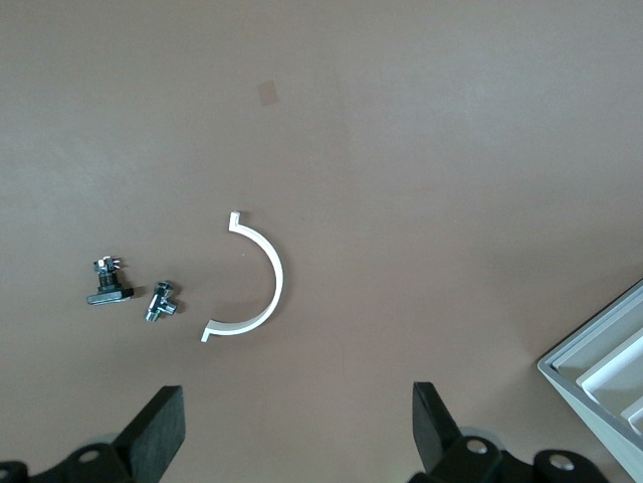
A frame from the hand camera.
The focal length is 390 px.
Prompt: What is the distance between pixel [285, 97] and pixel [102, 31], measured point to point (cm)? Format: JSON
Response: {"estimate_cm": 25.1}

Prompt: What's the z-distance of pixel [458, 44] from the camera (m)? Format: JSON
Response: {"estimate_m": 0.514}

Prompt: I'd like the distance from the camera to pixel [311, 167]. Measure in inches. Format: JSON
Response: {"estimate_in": 21.2}

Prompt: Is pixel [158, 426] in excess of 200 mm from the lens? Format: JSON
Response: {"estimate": false}

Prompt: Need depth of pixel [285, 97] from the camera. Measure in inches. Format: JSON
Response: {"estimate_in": 20.5}

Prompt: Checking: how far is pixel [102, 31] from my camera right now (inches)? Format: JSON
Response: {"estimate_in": 19.8}

